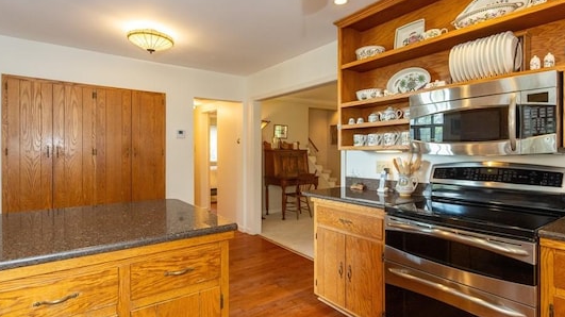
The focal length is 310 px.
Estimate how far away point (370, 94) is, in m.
2.636
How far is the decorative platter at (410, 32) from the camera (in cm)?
250.6
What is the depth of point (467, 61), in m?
2.025
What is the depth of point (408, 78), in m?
2.518
